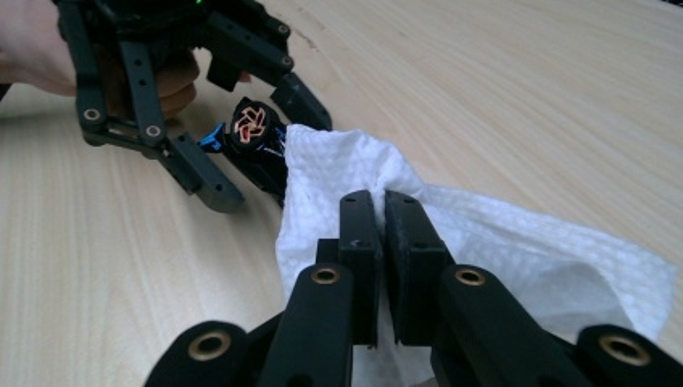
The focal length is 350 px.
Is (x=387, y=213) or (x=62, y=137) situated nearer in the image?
(x=387, y=213)

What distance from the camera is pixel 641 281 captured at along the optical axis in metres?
0.120

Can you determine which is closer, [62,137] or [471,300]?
[471,300]

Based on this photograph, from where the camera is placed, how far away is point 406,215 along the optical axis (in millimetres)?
85

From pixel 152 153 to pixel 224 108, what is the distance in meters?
0.124

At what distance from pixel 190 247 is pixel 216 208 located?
0.140ft

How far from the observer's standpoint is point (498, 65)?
0.941 ft

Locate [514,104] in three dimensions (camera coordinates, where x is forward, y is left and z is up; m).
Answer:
(0.254, -0.127, 0.065)

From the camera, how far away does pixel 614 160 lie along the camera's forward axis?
214mm

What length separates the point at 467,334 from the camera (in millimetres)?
55

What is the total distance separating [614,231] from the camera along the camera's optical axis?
0.183m

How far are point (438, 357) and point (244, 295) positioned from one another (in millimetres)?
123

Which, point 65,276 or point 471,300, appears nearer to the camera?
point 471,300

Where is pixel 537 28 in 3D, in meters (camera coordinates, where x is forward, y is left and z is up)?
(0.324, -0.183, 0.154)

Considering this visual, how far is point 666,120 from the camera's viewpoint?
0.770 ft

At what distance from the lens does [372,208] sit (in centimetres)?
9.0

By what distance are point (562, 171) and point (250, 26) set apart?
20.2 cm
